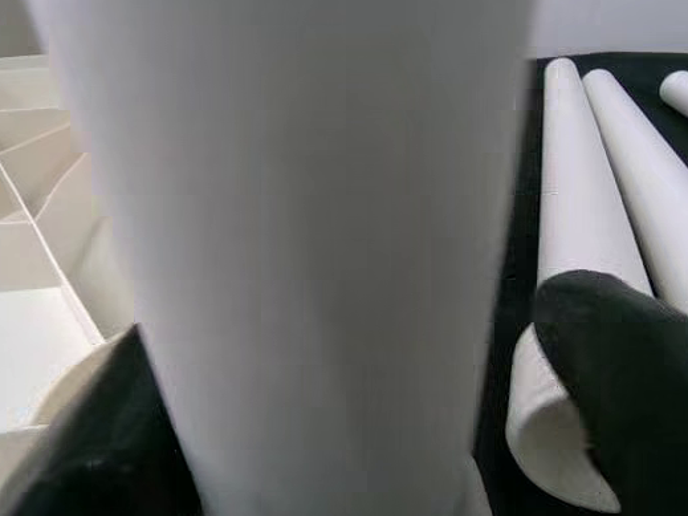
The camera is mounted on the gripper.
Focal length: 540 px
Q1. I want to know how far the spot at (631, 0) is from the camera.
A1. Around 44.8 cm.

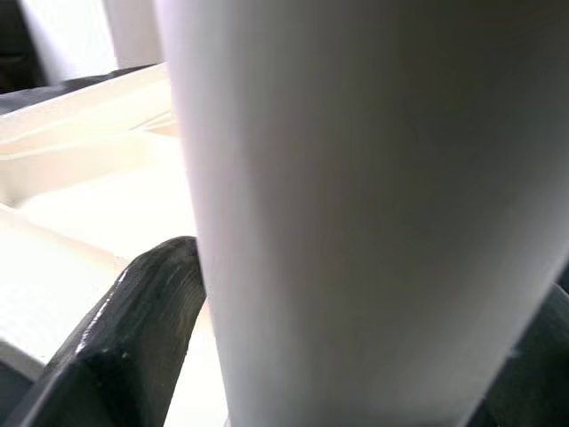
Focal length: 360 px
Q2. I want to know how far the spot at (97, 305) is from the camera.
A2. Around 6.4 cm.

